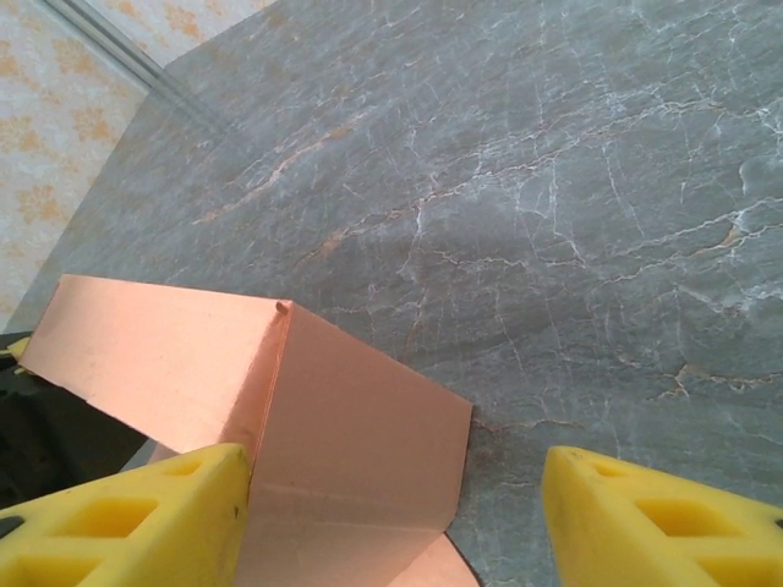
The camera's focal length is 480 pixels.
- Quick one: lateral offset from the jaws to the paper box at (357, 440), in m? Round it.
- Left 0.01 m
